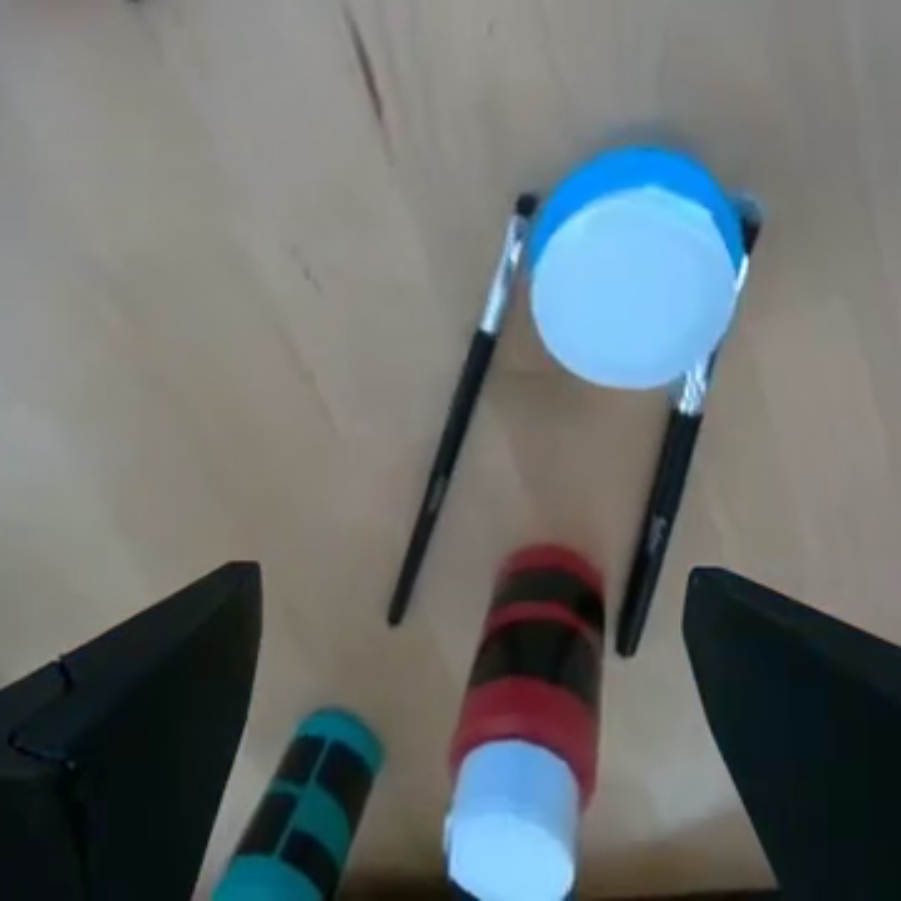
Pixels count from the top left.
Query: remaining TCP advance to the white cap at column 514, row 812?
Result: approximately 30mm
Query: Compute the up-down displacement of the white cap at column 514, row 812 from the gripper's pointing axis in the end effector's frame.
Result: down 65mm
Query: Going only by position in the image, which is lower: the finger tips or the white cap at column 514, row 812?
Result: the white cap at column 514, row 812
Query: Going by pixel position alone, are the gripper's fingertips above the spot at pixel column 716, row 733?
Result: yes
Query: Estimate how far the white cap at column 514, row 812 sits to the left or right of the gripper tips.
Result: right 13mm
